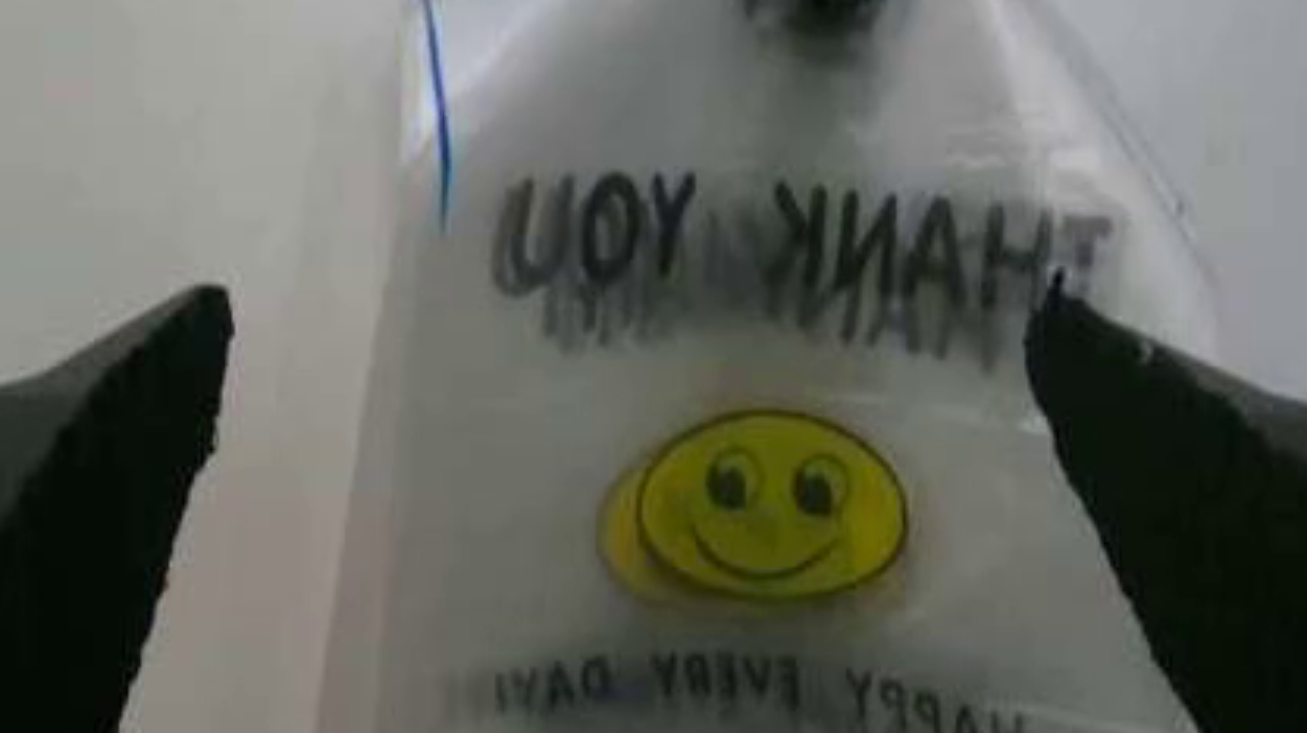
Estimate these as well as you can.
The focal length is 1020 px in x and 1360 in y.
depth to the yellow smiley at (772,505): 41 centimeters
